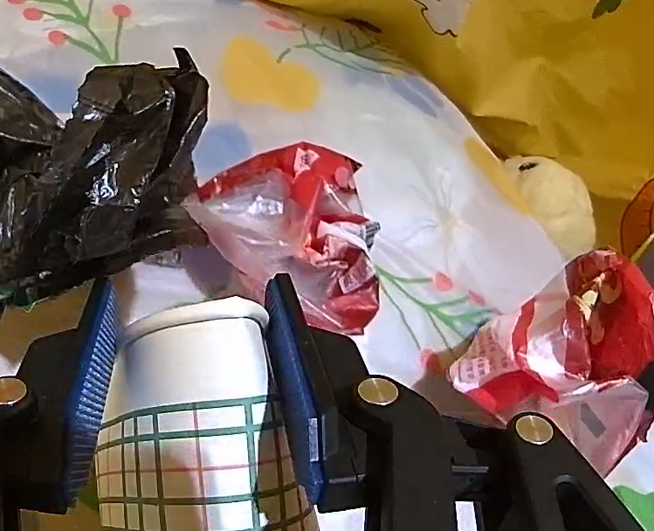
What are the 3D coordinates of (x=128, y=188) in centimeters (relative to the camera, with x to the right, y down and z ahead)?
(-4.1, -1.6, 10.4)

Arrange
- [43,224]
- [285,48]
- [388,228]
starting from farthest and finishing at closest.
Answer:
[285,48] > [388,228] > [43,224]

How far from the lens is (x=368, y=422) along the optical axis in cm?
8.2

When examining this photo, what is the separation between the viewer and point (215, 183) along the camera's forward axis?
209mm

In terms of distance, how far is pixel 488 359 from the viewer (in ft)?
0.636

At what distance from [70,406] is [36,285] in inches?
1.94

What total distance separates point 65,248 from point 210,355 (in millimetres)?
40

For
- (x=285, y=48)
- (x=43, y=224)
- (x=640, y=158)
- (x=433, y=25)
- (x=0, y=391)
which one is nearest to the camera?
(x=0, y=391)

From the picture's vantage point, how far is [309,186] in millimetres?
209

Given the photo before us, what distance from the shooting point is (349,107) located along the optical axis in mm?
310

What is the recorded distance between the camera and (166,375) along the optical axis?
0.101m

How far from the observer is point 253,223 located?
20.1 centimetres

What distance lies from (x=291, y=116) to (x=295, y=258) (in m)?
0.118

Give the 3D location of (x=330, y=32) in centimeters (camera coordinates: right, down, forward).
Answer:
(0.8, -16.6, 36.1)

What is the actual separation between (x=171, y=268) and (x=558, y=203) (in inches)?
14.87

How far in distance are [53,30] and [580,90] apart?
58.1 cm

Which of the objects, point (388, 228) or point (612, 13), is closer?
point (388, 228)

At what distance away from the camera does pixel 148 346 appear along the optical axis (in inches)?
4.10

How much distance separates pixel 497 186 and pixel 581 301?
180mm

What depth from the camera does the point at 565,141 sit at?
630mm

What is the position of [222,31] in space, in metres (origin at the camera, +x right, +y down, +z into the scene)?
(-0.060, -0.141, 0.293)

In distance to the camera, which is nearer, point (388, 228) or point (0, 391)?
point (0, 391)

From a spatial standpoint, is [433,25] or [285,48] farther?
[433,25]
